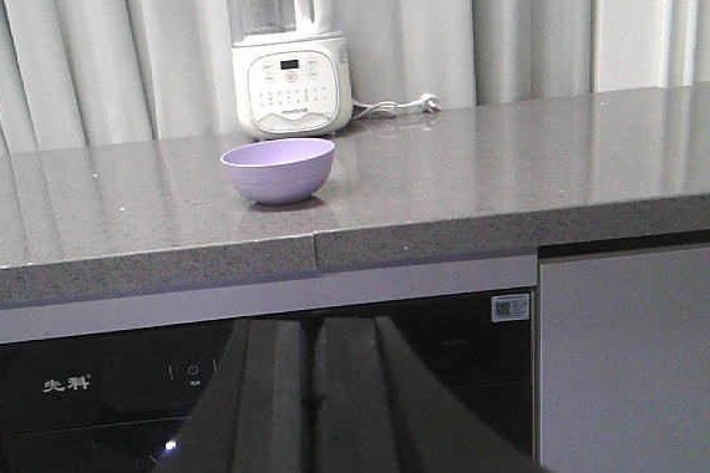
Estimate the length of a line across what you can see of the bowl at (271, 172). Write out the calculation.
Actual span ≈ 11.5 cm
Opposite edges: (229, 178), (332, 165)
Span in the image = √((332 − 229)² + (178 − 165)²) = 104 px
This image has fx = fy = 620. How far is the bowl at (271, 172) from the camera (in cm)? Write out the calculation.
Depth = focal length × actual span ÷ span in the image = 620 × 11.5 ÷ 104 = 68.6 cm
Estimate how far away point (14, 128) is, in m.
1.218
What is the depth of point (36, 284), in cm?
61.8
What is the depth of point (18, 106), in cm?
120.7
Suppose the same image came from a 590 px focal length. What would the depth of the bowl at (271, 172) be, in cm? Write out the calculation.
Depth = focal length × actual span ÷ span in the image = 590 × 11.5 ÷ 104 = 65.2 cm
